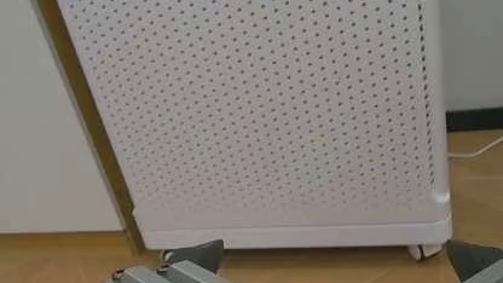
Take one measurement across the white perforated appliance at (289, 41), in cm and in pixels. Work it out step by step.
True size ≈ 53.8 cm
Endpoints: (76, 46), (438, 39)
Size in the image = √((438 - 76)² + (46 - 39)²) = 362 px
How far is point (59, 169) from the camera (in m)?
0.880
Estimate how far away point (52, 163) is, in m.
0.875
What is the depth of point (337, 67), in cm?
66.0
